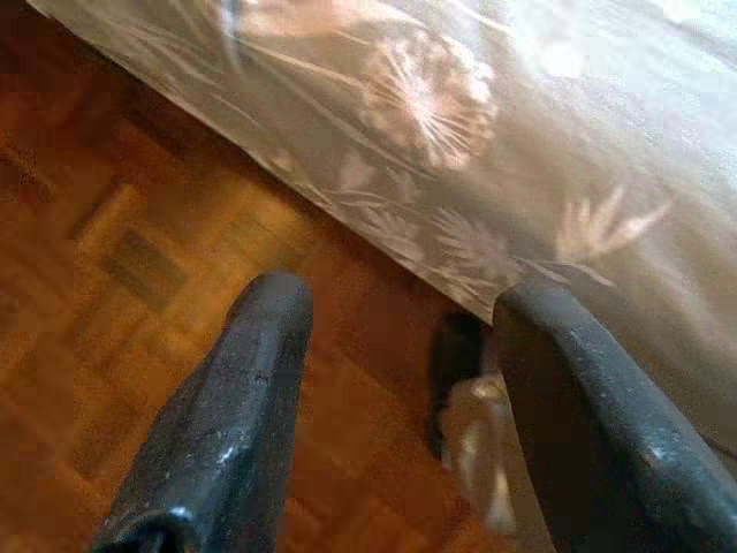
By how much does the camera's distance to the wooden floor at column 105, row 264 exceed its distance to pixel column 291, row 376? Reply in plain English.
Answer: It's 621 mm deeper.
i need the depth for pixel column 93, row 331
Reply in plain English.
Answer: Maybe 685 mm.
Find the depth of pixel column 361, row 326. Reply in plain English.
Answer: The camera is 654 mm from pixel column 361, row 326.
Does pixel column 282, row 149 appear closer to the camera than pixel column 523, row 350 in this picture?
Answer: No
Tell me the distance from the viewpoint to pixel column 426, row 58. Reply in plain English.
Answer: About 236 mm.
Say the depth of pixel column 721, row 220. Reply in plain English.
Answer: 212 mm.
